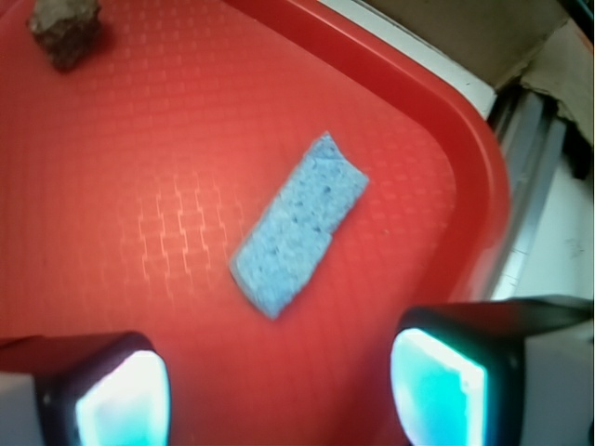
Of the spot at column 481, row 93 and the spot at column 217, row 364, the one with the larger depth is the spot at column 481, row 93.
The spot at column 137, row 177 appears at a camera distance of 0.131 metres.
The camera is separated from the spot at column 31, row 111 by 0.130 metres.
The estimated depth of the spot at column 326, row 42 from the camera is 0.148 metres.
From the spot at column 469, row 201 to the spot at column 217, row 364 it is 0.135 metres.
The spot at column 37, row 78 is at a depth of 0.134 metres.
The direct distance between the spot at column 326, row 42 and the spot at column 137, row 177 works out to 0.112 metres.
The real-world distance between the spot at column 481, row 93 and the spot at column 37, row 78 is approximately 0.244 metres.
